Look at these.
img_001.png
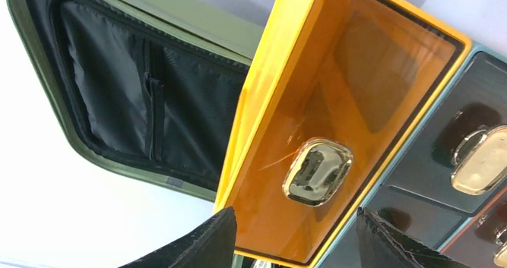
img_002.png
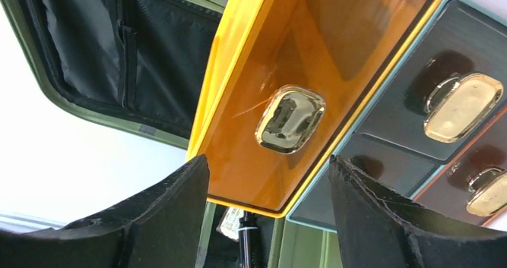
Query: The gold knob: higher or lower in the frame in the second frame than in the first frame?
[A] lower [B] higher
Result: B
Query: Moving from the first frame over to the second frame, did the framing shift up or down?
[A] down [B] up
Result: A
